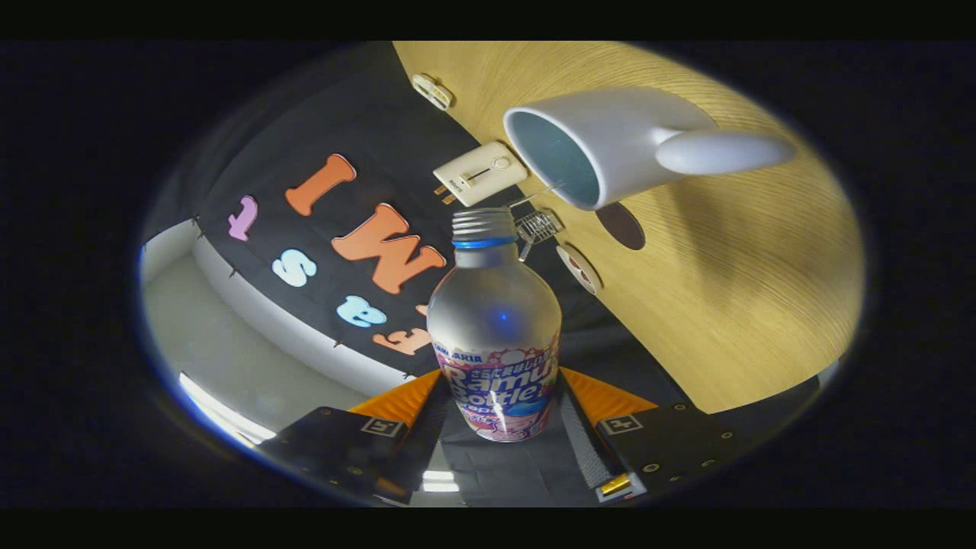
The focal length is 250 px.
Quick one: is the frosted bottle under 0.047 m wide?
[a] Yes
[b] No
b
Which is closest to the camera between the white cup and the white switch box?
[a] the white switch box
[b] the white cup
b
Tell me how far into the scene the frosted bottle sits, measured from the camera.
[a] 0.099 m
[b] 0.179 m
a
